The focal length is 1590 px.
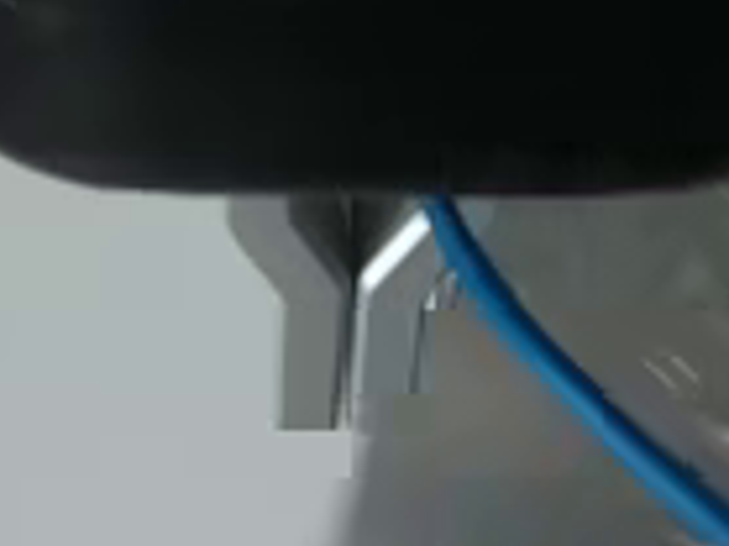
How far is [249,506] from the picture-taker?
274 mm

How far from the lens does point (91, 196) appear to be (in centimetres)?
30.8

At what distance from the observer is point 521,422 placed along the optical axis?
272 mm

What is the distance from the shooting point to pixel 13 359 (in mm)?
295

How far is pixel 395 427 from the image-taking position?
0.902ft

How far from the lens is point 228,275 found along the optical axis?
0.969 feet

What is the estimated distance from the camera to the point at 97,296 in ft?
0.978

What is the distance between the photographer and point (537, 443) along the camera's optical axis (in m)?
0.270

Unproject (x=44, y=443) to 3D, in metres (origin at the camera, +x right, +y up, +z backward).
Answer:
(-0.058, -0.031, -0.286)

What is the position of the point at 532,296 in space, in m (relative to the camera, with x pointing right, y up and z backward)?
(0.029, -0.004, -0.283)

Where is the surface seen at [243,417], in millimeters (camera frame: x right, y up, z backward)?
(-21, -26, -282)

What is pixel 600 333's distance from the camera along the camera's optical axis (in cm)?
27.7
